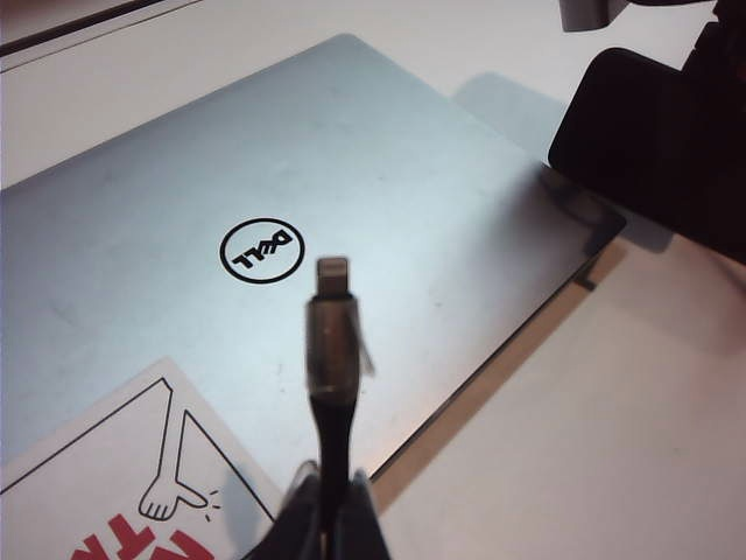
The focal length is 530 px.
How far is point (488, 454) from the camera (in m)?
0.23
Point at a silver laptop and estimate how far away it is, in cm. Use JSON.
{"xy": [171, 242], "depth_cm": 25.5}
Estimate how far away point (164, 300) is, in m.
0.24
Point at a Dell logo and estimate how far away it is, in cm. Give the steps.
Pixel: (262, 250)
Edges: (220, 250), (303, 250)
Size in pixels = 303 - 220 = 83 px
Physical size ~ 3.9 cm
Depth = focal length * physical size / size in pixels = 530 * 3.9 / 83 = 24.9 cm
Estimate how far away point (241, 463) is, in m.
0.20
